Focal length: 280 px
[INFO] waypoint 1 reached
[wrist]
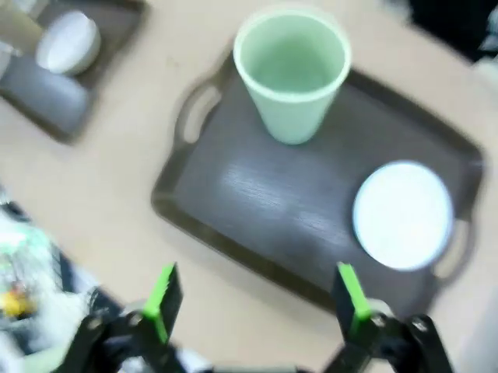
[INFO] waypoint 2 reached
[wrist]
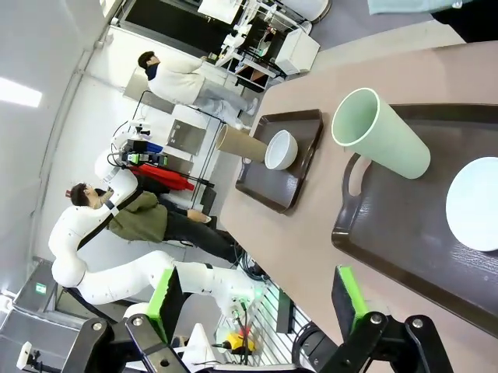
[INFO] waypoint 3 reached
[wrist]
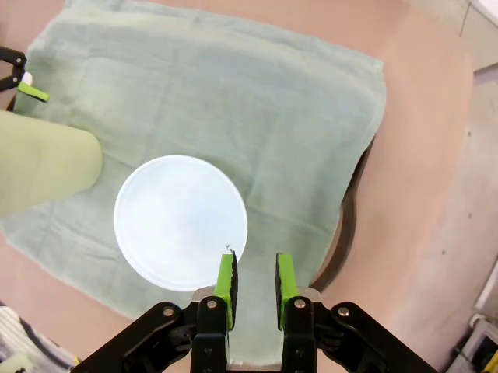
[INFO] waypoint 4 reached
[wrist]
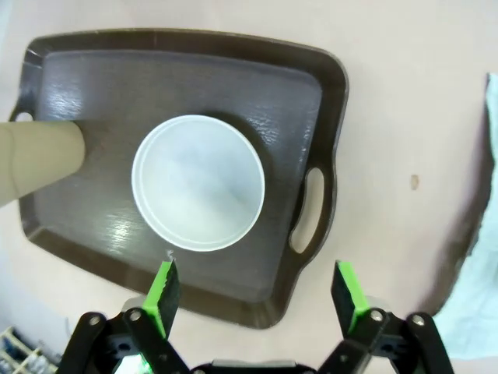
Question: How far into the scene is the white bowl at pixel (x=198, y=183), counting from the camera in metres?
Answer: ~0.264m

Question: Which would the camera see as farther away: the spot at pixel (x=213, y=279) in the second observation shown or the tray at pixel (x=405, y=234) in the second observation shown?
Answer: The spot at pixel (x=213, y=279) in the second observation shown

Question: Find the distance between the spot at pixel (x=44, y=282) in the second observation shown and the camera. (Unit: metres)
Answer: ~3.443m

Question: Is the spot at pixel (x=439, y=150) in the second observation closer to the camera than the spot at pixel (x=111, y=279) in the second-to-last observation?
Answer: No

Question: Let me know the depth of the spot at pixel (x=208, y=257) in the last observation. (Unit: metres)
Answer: ~0.304m

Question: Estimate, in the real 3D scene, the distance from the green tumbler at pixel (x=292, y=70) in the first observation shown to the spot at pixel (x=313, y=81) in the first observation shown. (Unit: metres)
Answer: ~0.026m

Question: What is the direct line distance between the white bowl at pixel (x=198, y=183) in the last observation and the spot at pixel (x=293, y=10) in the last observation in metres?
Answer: ~0.190m

